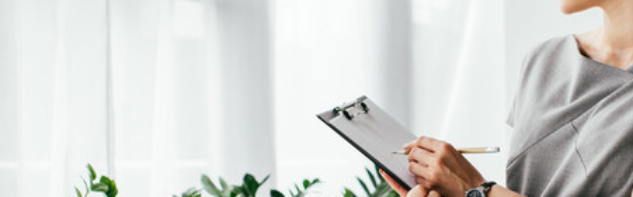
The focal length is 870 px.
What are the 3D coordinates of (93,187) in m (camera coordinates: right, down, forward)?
(-0.32, 0.13, 1.31)

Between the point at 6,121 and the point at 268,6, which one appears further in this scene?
the point at 268,6

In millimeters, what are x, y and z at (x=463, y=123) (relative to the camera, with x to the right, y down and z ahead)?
(563, 94, 3293)

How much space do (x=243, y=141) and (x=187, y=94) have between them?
9.5 inches

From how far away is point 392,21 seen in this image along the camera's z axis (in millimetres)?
2834

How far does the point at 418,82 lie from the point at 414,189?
1.93 metres

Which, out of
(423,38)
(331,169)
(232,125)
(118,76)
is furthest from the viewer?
(423,38)

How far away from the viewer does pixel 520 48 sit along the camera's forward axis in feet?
11.4

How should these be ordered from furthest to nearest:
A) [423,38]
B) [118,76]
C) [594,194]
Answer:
[423,38], [118,76], [594,194]

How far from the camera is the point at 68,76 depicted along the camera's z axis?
1.56 meters

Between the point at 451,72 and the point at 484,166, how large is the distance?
1.30 feet

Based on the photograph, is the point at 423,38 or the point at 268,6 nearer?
the point at 268,6

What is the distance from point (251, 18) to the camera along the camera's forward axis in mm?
2149

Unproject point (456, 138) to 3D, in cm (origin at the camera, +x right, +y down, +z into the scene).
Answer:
(53, 15, 327)

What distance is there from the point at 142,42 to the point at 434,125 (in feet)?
5.29

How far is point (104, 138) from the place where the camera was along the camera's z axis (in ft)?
5.34

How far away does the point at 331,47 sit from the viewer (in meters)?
2.54

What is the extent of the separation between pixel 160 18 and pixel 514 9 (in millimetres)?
2010

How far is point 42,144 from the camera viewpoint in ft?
4.96

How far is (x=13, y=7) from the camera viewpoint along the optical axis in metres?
1.44

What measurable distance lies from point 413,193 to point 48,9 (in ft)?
2.41

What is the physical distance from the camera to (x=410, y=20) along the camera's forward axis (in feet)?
9.69

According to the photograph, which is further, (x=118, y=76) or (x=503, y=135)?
(x=503, y=135)
